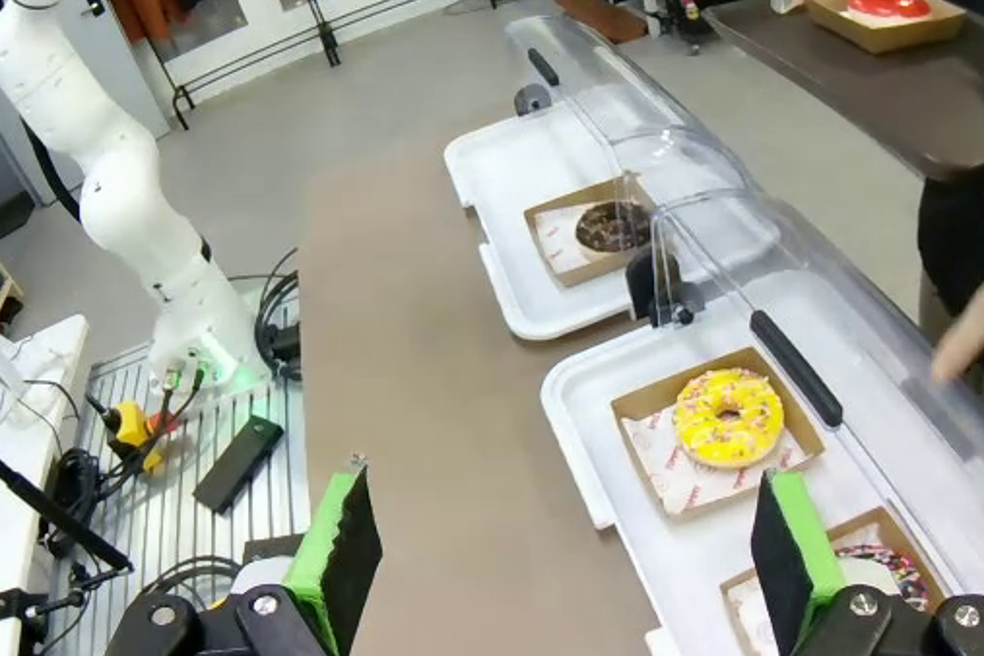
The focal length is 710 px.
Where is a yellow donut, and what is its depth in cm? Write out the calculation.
Location: (719, 443)
Edges: (674, 419), (783, 419)
Size in the image = 783 - 674 = 109 px
Physical size ≈ 9.3 cm
Depth = focal length * physical size / size in the image = 710 * 9.3 / 109 = 60.6 cm
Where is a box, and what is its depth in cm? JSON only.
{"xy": [686, 488], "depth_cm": 56.0}
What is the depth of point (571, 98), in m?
0.719
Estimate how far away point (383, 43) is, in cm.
393.7
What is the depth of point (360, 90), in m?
3.491
